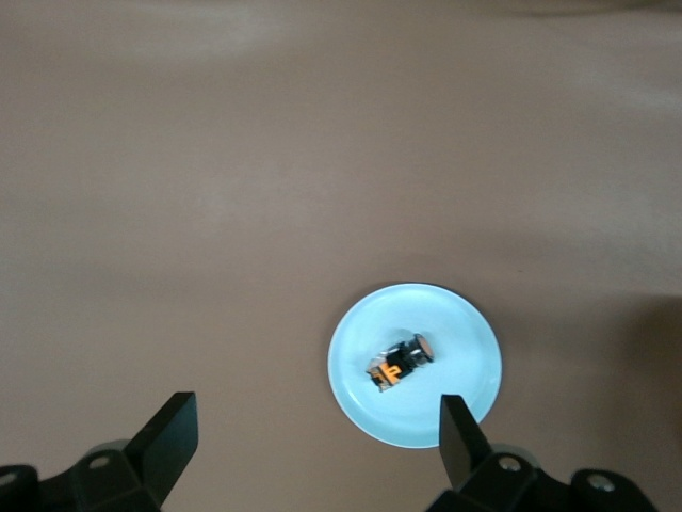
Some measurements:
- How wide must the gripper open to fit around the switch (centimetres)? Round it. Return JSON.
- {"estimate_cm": 3}
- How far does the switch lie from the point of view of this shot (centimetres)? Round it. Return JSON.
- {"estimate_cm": 43}
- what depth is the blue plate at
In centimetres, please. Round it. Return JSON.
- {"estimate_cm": 45}
